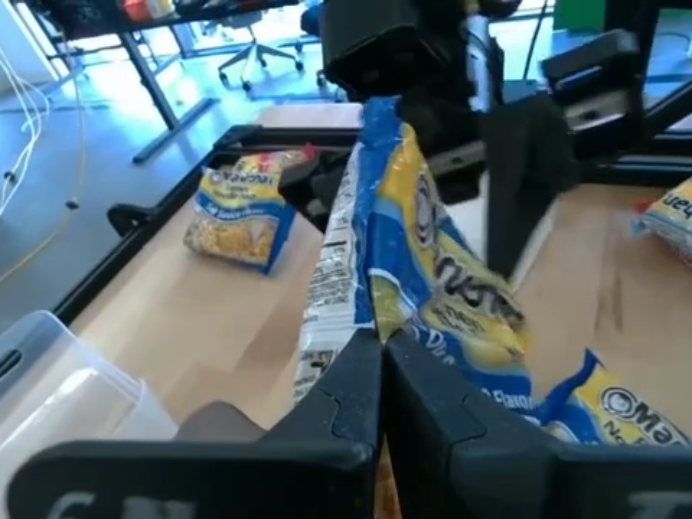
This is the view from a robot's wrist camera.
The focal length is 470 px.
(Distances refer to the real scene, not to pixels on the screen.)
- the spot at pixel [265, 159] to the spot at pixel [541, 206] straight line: 472 millimeters
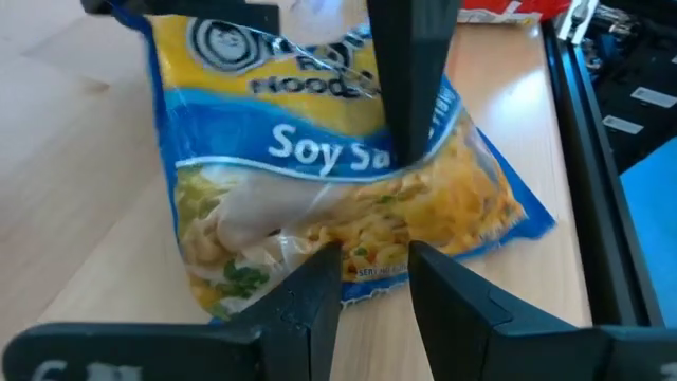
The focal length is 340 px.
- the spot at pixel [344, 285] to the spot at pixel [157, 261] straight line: 67 millimeters
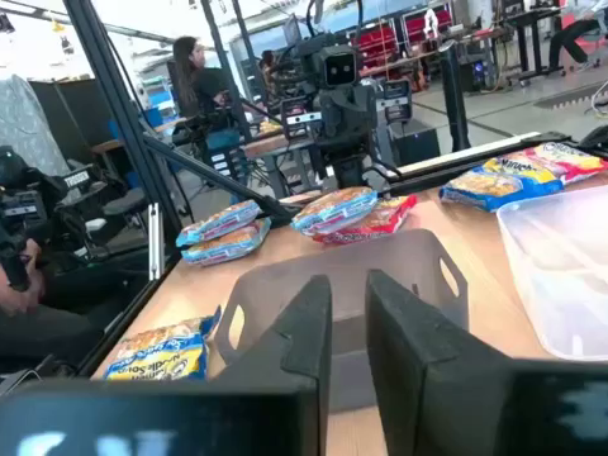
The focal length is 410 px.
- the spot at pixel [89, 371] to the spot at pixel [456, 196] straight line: 546 millimeters
